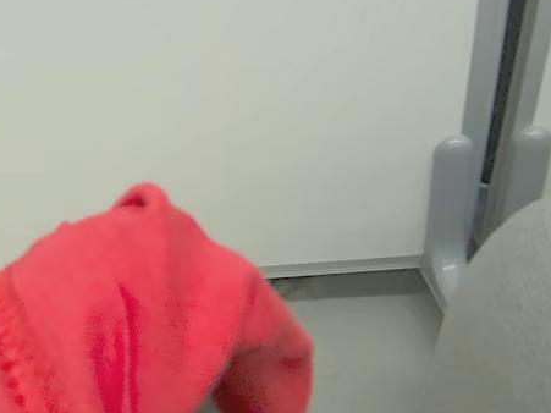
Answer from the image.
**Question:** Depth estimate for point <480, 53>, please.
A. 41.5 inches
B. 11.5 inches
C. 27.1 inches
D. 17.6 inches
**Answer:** C. 27.1 inches

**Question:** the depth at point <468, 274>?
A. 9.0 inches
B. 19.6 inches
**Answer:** B. 19.6 inches

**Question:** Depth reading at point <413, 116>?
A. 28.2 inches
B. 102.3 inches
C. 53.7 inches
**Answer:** A. 28.2 inches

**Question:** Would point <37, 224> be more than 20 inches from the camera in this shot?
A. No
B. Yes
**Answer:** B. Yes

